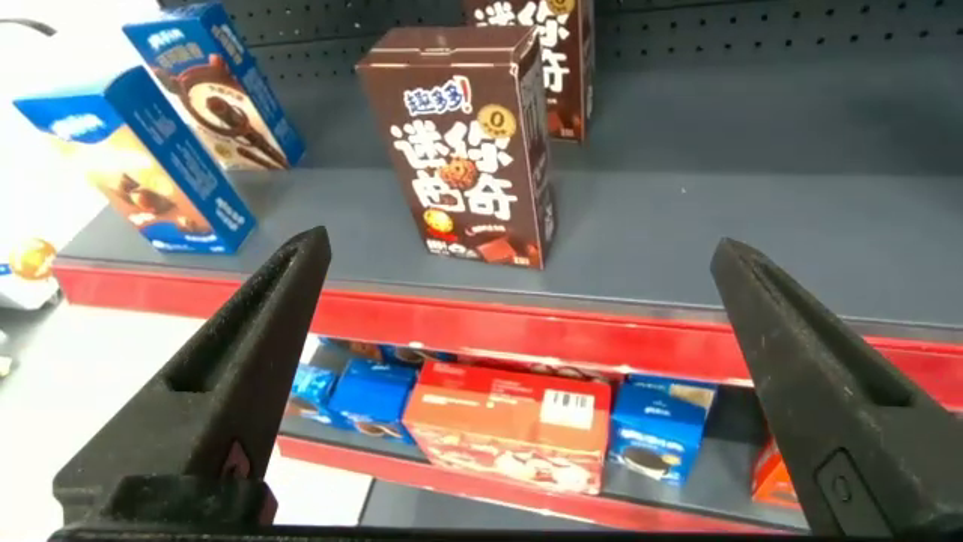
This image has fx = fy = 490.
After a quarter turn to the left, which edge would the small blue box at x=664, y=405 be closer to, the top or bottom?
top
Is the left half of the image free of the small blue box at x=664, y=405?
yes
